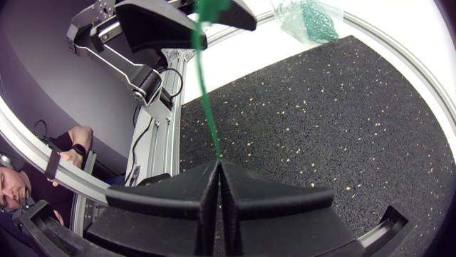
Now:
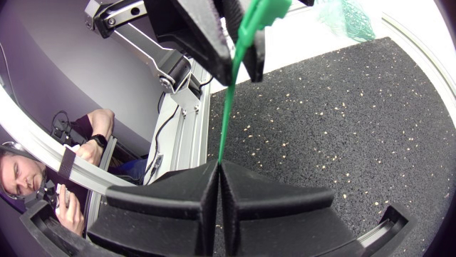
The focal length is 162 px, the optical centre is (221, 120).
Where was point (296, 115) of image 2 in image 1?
[259, 116]
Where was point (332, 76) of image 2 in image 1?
[293, 77]
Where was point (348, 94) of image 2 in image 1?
[309, 92]
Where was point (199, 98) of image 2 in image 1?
[170, 109]
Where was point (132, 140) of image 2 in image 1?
[110, 157]
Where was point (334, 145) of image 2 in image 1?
[297, 140]
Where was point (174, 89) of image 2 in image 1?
[147, 101]
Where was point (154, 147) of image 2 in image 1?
[131, 159]
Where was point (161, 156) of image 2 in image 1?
[138, 167]
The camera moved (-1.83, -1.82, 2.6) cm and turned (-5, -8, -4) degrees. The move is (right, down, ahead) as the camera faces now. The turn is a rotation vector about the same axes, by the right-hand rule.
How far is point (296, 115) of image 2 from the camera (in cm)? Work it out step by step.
In image 1: (259, 116)
Lens distortion: too large to triangulate
Estimated depth: about 28.1 cm
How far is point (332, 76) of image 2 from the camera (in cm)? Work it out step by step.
In image 1: (293, 77)
Lens distortion: too large to triangulate
Estimated depth: about 27.9 cm
